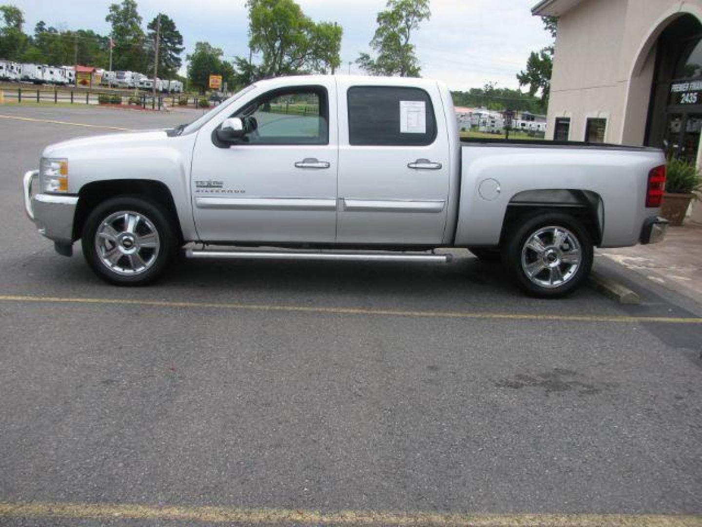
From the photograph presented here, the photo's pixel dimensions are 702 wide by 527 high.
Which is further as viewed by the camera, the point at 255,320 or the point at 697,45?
the point at 697,45

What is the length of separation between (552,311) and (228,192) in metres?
3.29

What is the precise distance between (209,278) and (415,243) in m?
2.20

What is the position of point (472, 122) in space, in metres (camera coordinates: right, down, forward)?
(7.76, -9.04, 44.00)

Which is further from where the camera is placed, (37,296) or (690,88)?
(690,88)

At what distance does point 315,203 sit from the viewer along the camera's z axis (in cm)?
649

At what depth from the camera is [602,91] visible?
16953 mm

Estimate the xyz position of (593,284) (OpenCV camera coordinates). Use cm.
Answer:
(266, 23, 752)

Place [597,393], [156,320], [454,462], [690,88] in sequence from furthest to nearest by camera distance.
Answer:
[690,88] > [156,320] > [597,393] > [454,462]

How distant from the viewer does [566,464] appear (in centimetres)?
368

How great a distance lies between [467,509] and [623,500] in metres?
0.79

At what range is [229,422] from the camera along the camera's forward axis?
3.98m

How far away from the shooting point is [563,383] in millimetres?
4809

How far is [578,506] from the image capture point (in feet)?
10.8

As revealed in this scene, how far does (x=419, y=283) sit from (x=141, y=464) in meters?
4.46

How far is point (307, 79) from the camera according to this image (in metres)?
6.71

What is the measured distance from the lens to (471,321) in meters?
6.16

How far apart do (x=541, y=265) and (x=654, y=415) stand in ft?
8.92

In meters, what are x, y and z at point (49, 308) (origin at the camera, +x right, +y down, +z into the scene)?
(-2.60, 0.39, 5.94)

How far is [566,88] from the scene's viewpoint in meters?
19.8

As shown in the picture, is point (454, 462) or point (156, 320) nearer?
point (454, 462)

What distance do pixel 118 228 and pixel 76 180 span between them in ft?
1.93

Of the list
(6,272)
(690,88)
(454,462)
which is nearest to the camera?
(454,462)
